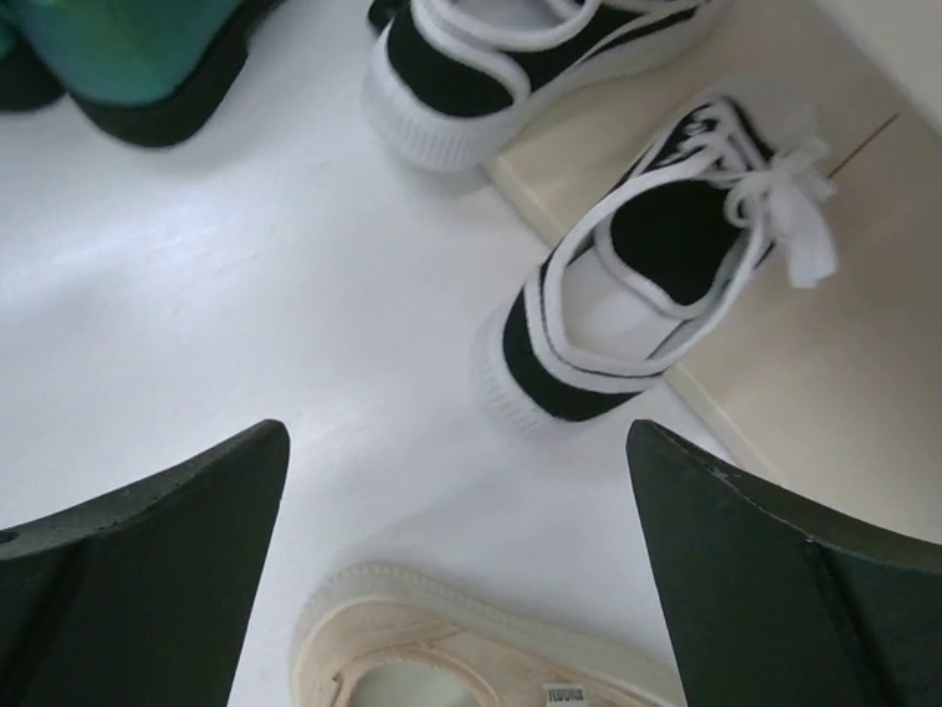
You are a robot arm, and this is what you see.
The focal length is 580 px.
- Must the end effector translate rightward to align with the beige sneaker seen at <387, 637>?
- no
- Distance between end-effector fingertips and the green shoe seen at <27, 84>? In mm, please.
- Around 318 millimeters to the green shoe seen at <27, 84>.
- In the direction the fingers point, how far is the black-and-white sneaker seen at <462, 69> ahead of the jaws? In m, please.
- Roughly 0.176 meters.
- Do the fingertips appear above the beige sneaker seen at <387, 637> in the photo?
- Yes.
